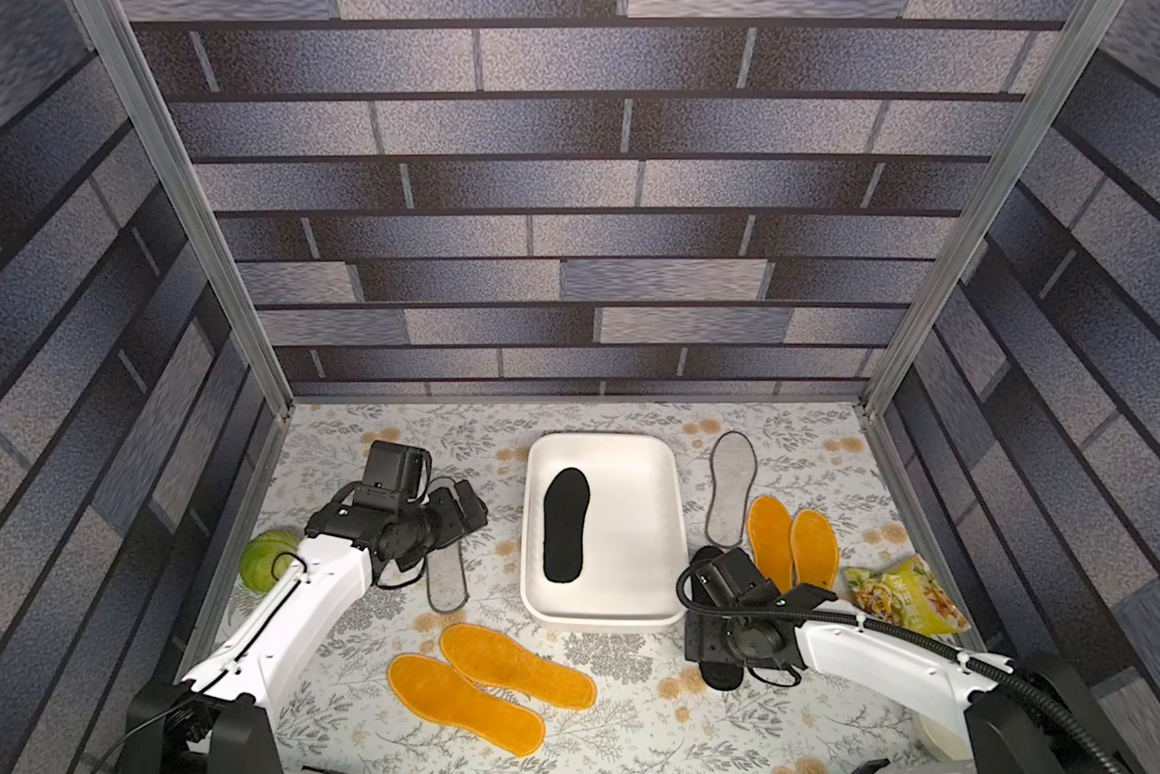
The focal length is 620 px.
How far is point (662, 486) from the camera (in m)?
1.075
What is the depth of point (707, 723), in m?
0.849
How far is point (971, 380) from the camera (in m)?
1.004
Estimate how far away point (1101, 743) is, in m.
0.443
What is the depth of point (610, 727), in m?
0.844
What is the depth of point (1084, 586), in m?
0.781
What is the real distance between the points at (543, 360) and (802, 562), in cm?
59.3
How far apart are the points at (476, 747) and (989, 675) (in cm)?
60.3
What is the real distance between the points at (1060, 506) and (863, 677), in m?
0.484
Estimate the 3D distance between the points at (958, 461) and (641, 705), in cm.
66.9
